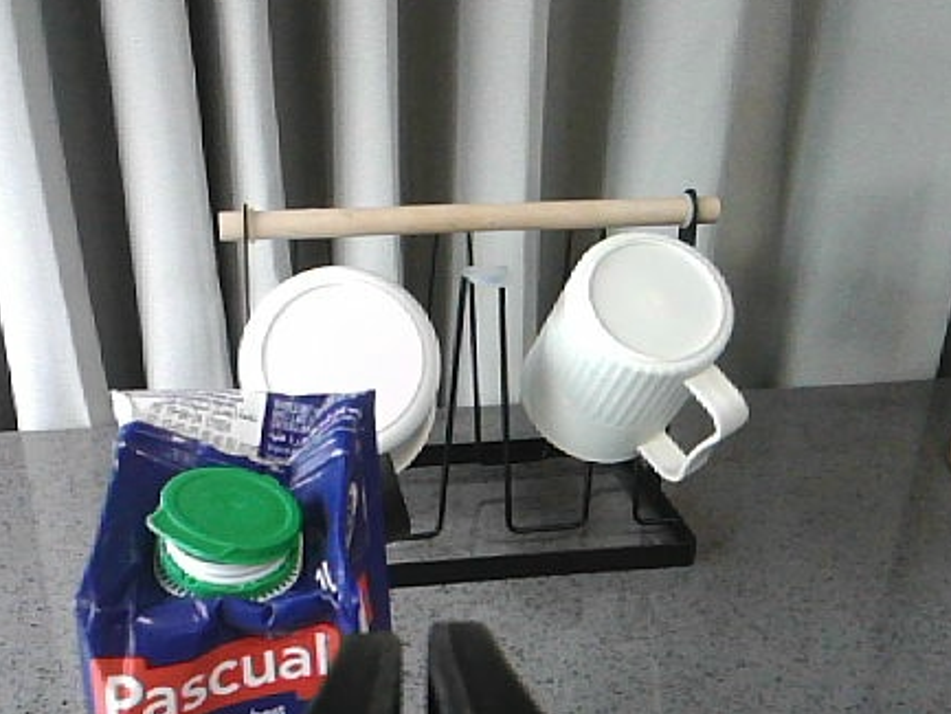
Query: Would you say the cup @ (638, 328) is wider than 200 millimeters?
Result: no
Query: The green cap @ (227, 515) is how far from the camera (mm)?
Result: about 229 millimeters
Query: Distance from the cup @ (638, 328) to the green cap @ (227, 515) (mm)?
Result: about 295 millimeters
Query: distance from camera to the cup @ (638, 328) (mm)?
Result: about 484 millimeters
